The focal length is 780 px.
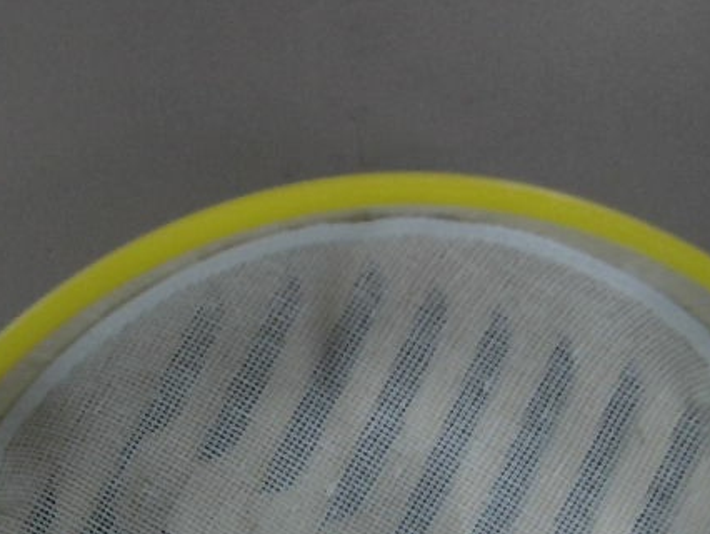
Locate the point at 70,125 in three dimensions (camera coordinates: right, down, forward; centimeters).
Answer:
(-7.4, -3.7, 20.3)

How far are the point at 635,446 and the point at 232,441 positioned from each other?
0.088 meters

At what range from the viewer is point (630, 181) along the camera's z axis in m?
0.206

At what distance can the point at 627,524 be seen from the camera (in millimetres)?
167

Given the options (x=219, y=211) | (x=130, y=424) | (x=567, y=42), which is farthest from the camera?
(x=567, y=42)

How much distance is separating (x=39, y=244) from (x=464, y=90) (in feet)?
0.384

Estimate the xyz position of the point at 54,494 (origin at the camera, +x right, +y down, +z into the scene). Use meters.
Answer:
(-0.064, 0.048, 0.160)

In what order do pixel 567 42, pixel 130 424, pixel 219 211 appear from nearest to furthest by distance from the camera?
pixel 219 211
pixel 130 424
pixel 567 42

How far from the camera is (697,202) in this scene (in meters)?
0.205

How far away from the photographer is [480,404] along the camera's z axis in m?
0.169

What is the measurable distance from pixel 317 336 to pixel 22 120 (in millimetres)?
101

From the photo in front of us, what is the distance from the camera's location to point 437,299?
0.552ft

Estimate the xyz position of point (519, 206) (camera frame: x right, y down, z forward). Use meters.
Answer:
(0.029, -0.011, 0.142)

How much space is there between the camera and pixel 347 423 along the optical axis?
0.168 m

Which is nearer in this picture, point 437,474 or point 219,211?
point 219,211

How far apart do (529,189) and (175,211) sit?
3.82 inches

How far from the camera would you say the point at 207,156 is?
0.203 meters

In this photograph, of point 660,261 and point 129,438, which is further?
point 129,438

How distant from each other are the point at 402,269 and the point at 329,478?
0.157ft

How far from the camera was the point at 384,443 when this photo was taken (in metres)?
0.167

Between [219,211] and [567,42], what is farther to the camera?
[567,42]

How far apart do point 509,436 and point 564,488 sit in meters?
0.016

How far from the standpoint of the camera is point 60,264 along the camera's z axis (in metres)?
0.197
